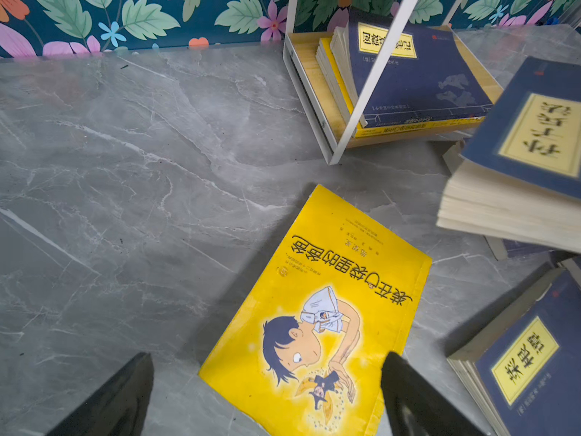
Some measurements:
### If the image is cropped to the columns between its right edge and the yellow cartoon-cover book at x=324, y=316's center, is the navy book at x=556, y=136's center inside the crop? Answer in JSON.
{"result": "yes"}

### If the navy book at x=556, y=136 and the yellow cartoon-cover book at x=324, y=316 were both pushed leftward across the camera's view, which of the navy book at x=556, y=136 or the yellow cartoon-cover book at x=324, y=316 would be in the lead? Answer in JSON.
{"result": "the yellow cartoon-cover book"}

